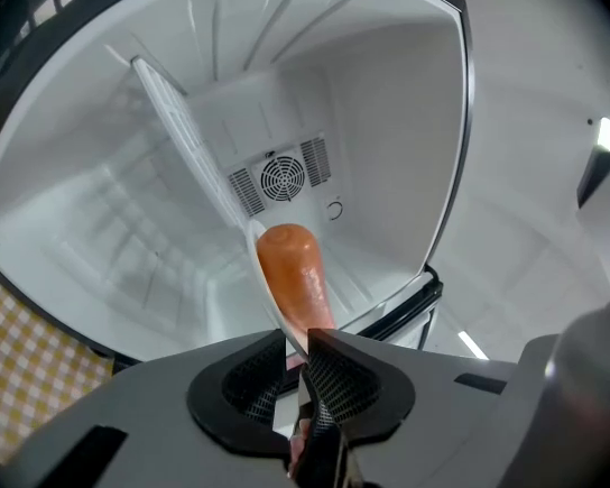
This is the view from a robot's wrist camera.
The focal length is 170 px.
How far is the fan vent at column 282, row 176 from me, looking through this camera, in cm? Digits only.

28.3

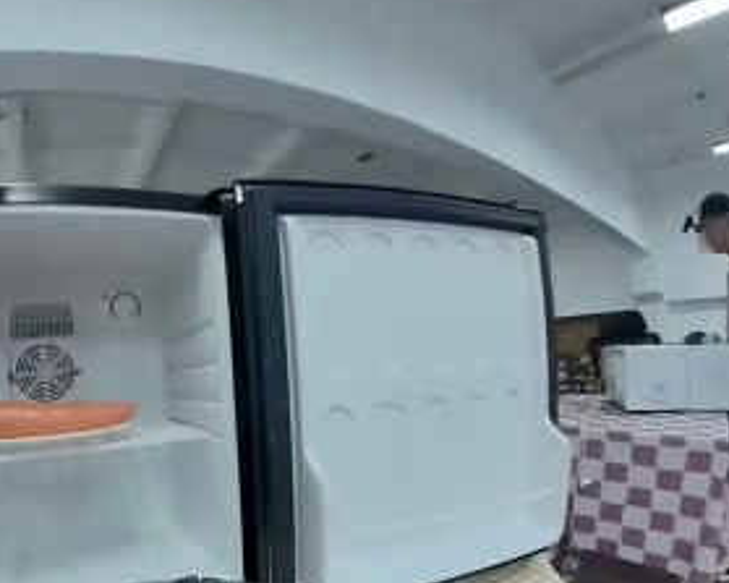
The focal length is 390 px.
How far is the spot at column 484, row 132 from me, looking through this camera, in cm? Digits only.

268.7

